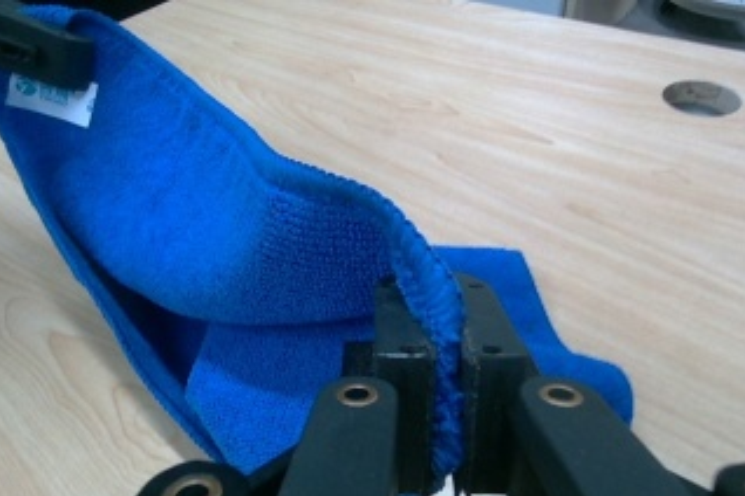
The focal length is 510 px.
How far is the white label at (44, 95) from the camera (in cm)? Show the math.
Physical size ≈ 3.6 cm
Opposite edges: (7, 88), (92, 105)
Size in the image = √((92 − 7)² + (105 − 88)²) = 87 px
Distance from the camera = focal length × physical size ÷ size in the image = 510 × 3.6 ÷ 87 = 21.1 cm
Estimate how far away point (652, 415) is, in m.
0.204
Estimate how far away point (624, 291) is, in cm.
24.7
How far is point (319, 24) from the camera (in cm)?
49.8
